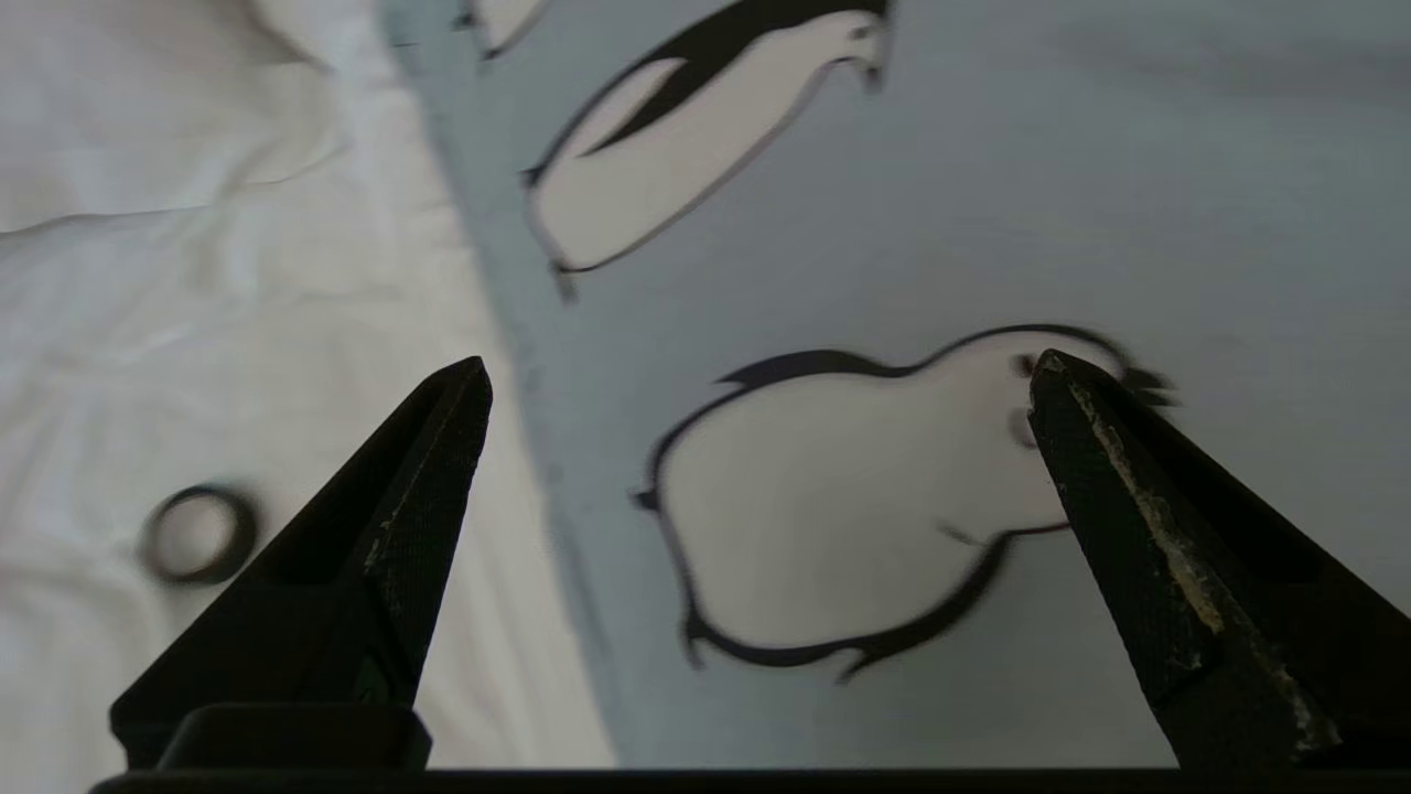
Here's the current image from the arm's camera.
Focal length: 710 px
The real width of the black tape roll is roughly 6.1 centimetres.
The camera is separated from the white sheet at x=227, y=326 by 47.0 centimetres.
